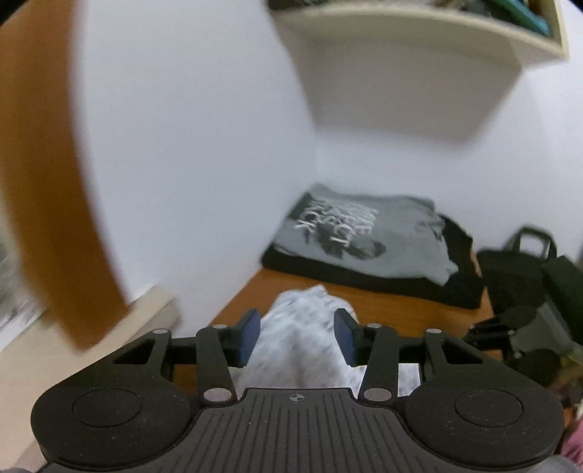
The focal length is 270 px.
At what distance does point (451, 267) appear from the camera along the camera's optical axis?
1.371 feet

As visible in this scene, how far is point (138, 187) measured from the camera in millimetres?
224

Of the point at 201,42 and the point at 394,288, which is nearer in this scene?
the point at 201,42

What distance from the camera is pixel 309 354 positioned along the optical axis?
0.296 m

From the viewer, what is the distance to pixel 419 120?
57.6cm

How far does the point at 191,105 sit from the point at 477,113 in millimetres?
635

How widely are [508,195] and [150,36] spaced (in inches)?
32.21

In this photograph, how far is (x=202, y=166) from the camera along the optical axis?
0.305 m

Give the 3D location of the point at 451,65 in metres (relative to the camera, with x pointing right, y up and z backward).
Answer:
(0.367, 0.439, -0.470)

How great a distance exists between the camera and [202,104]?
27.9 cm

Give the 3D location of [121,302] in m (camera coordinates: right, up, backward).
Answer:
(-0.159, -0.048, -0.205)

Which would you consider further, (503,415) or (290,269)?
(290,269)

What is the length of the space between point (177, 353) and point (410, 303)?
385 mm

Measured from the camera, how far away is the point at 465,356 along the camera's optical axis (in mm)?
74

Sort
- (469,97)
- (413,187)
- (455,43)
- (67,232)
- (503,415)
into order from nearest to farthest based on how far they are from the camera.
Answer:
(503,415), (67,232), (455,43), (469,97), (413,187)

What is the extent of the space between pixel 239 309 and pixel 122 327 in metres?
0.205

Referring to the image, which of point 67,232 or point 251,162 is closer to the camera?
point 67,232

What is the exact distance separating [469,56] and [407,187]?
1.320ft

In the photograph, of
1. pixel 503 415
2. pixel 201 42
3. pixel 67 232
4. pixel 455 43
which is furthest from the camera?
pixel 455 43

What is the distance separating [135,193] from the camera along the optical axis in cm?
22.2

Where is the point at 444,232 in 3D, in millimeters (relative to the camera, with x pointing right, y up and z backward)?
(307, 33, -519)

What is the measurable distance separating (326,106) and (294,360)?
1.993 feet

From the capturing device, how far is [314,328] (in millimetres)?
327
